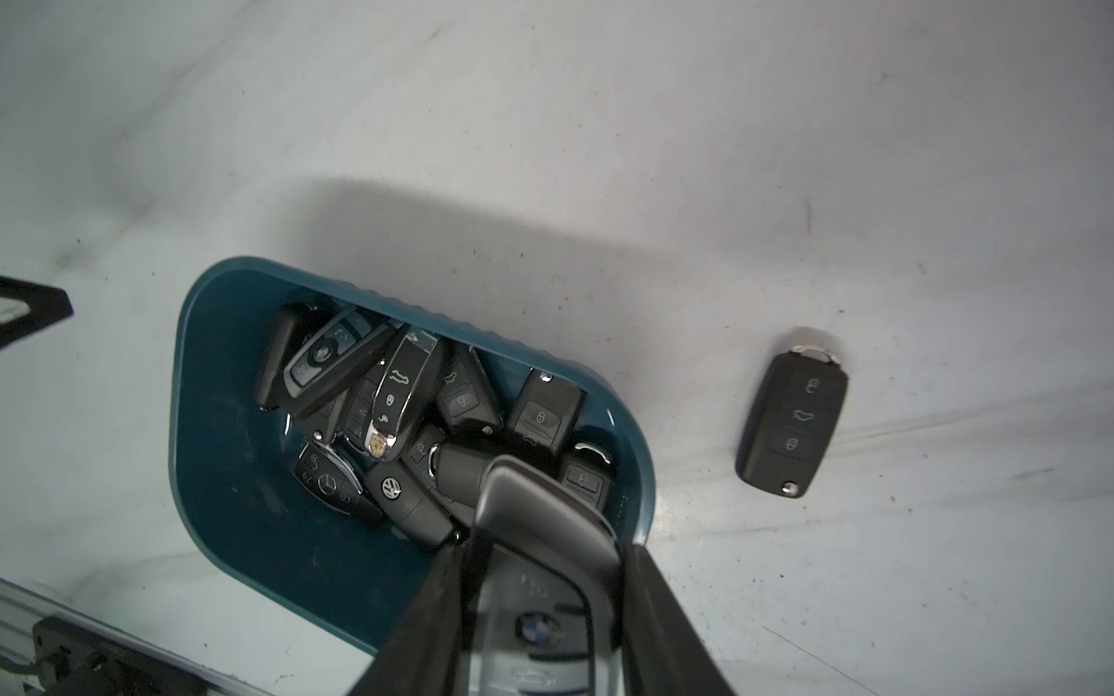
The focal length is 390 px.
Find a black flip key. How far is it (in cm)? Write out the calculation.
Location: (466, 397)
Edges: (437, 403), (489, 382)
Apparent size = sqrt((489 - 437)^2 + (403 - 382)^2) = 56 px
Real size ≈ 3.2 cm
Distance = focal length * real size / apparent size = 390 * 3.2 / 56 = 22.3 cm
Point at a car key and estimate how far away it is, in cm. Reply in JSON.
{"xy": [795, 412], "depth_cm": 17.8}
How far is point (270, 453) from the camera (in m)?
0.251
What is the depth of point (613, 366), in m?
0.211
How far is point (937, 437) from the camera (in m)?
0.179
